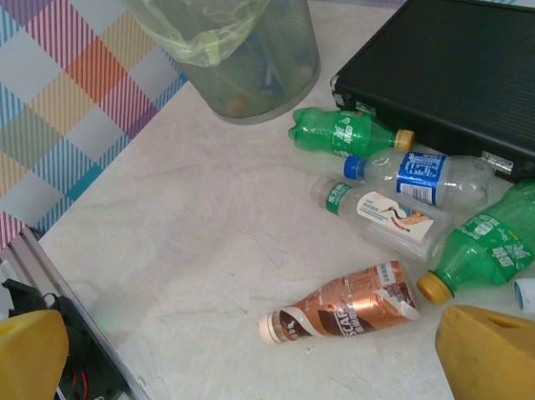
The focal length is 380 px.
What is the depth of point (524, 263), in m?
0.333
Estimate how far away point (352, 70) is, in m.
0.514
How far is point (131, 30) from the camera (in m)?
0.713
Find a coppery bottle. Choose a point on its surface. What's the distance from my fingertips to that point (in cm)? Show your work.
Where the fingertips would meet: at (250, 329), depth ≈ 9.3 cm
Coppery bottle: at (344, 306), depth ≈ 36.0 cm
Forward = object depth - fingertip depth = 36.0 - 9.3 = 26.7 cm
Right of the fingertips ≈ 9.5 cm
Down from the fingertips ≈ 7.9 cm
Straight-line distance = sqrt(forward^2 + right^2 + down^2) = sqrt(26.7^2 + 9.5^2 + 7.9^2) = 29.4 cm
